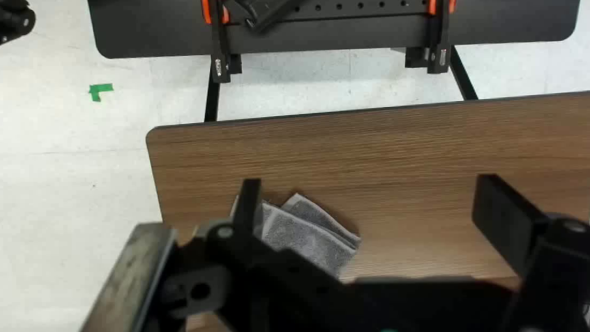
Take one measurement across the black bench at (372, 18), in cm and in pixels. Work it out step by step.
Actual size ~ 61.1 cm
Edge pixels: (91, 18), (576, 18)
Size in pixels = 576 - 91 = 485 px
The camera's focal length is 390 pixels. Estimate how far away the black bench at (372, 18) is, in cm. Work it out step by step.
Distance from the camera = focal length * actual size / size in pixels = 390 * 61.1 / 485 = 49.1 cm
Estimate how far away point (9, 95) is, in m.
1.21
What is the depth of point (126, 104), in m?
1.23
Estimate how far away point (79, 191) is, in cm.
131.0
